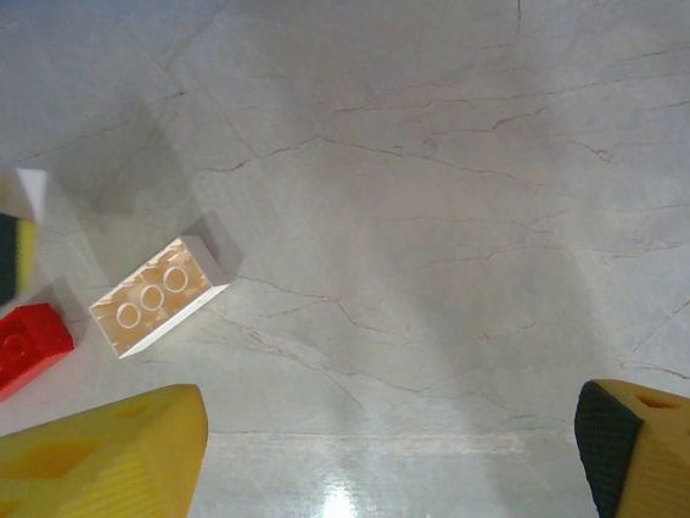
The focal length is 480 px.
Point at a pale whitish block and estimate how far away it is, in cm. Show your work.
Position in the image: (183, 276)
Endpoints: (106, 335), (211, 255)
Apparent size = √((211 - 106)² + (335 - 255)²) = 132 px
True size ≈ 6.7 cm
Depth = focal length · true size / apparent size = 480 · 6.7 / 132 = 24.4 cm
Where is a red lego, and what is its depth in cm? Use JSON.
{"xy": [37, 339], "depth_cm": 25.0}
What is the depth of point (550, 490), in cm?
23.3
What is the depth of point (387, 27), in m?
0.25
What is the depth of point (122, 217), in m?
0.27
